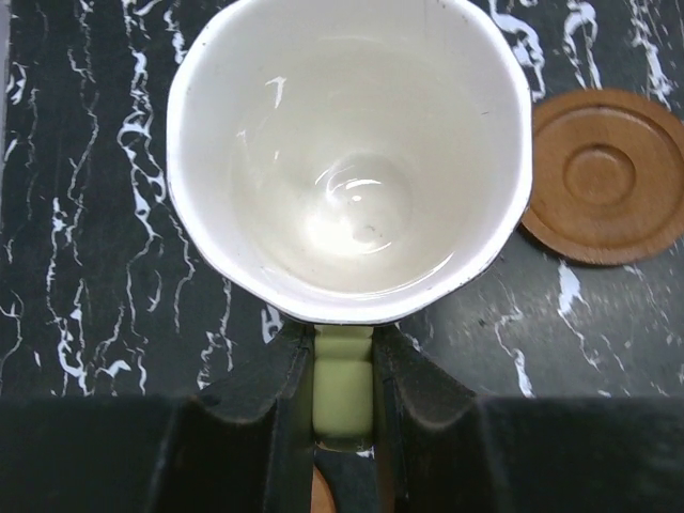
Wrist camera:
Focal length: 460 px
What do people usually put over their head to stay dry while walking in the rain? An umbrella
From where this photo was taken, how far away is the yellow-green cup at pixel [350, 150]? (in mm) About 128 mm.
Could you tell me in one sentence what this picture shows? A dark gripper holds a cup with a shiny white inside by its yellow-green handle, above a black surface with white veins and a round brown wooden coaster-like disc.
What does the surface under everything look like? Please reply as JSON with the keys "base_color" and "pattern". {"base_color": "black", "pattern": "white marble-like veins"}
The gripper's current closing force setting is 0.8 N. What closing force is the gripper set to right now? 0.8 N
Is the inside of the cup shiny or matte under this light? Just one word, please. Shiny
